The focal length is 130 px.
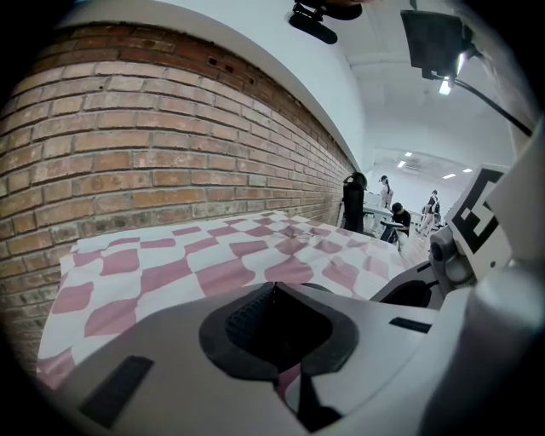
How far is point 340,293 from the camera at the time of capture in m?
0.176

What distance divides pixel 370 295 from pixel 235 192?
532 millimetres

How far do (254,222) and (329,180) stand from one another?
120.3 cm

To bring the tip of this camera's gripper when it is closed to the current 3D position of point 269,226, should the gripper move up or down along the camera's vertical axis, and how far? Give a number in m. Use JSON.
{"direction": "up", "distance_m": 0.033}

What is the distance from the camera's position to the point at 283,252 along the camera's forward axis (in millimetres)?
283

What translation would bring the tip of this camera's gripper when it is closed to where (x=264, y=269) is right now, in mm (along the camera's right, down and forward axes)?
(-21, 33, 108)

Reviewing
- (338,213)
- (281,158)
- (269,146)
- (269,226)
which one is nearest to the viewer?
(269,226)

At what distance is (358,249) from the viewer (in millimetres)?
329

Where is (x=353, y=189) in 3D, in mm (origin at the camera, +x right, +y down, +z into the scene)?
(770, -292, 1078)

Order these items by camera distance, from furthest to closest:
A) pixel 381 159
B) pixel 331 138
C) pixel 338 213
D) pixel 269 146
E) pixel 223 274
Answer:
pixel 381 159, pixel 338 213, pixel 331 138, pixel 269 146, pixel 223 274

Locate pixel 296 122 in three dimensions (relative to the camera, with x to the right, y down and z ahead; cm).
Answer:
(15.5, -61.8, 68.6)

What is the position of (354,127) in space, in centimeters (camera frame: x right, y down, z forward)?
(108.5, -122.6, 130.0)

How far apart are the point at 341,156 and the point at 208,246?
72.16 inches

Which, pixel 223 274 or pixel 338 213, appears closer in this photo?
pixel 223 274

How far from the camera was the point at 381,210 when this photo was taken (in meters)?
1.566

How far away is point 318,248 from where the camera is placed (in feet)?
1.044

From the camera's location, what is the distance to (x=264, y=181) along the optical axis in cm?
62.3

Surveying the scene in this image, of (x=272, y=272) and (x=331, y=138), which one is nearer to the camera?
(x=272, y=272)

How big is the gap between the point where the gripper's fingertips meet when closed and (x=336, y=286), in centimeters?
14.3

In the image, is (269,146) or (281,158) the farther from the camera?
(281,158)

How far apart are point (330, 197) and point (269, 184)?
1.098 metres

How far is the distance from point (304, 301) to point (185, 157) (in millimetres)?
475

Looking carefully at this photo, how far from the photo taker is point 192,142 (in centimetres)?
34.2

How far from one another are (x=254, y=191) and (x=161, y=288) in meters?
0.515

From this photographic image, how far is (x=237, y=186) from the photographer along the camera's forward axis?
1.691 ft

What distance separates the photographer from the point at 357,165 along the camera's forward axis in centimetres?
193.9

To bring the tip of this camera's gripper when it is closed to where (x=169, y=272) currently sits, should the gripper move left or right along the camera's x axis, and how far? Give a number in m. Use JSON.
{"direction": "left", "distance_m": 0.176}
